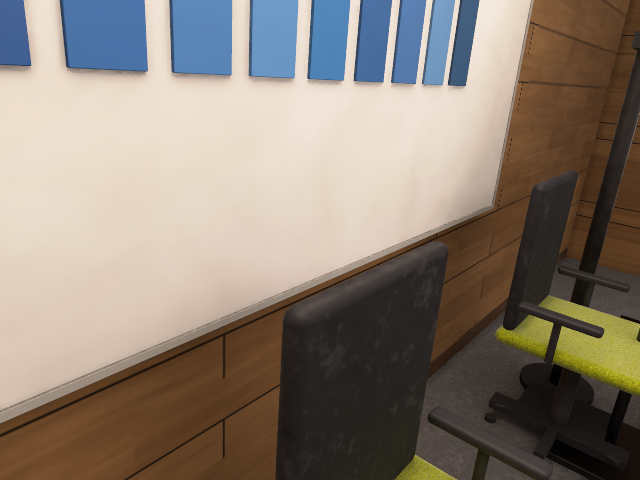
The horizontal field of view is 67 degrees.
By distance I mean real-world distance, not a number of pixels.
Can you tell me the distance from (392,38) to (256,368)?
98.4cm

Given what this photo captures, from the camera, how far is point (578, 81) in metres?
3.126

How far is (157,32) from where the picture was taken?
809 millimetres

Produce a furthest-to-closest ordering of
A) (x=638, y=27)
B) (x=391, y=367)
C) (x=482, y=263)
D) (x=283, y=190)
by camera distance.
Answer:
(x=638, y=27)
(x=482, y=263)
(x=283, y=190)
(x=391, y=367)

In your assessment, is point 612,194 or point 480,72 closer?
point 480,72

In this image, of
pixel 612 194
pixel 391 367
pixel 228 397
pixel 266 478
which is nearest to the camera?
pixel 391 367

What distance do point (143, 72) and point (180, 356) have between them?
635mm

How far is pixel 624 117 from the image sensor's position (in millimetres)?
1979

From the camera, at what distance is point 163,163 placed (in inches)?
34.79

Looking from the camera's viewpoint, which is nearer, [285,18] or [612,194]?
[285,18]

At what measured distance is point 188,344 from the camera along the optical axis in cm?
113.6

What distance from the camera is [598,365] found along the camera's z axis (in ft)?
5.485

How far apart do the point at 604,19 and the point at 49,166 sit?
11.926 feet

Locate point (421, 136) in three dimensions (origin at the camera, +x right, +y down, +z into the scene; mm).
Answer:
(333, -340, 1595)

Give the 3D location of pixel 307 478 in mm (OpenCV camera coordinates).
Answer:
(-21, 394, 803)

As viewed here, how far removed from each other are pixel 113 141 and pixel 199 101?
0.605ft

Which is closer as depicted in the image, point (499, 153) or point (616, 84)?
point (499, 153)

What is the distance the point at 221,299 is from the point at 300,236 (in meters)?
0.273

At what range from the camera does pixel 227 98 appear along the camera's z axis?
0.955 meters

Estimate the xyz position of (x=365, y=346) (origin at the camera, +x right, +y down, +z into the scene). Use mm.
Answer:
(78, 184, 837)

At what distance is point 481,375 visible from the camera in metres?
2.490

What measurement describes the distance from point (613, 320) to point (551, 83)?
1.400 metres

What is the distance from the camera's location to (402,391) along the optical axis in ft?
3.346
